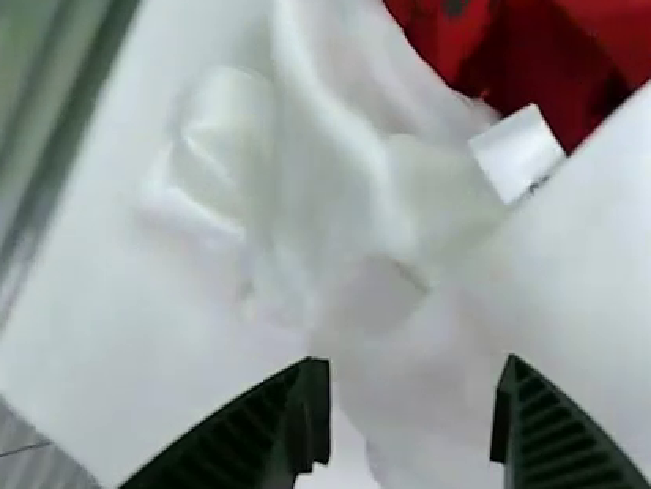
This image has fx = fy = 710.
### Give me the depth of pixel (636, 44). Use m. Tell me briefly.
The camera is 0.139 metres from pixel (636, 44).

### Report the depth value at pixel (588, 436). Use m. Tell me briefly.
It's about 0.103 metres away.

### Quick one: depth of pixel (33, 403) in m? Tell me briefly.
I'd estimate 0.313 metres.

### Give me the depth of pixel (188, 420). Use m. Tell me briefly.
Somewhere near 0.279 metres.

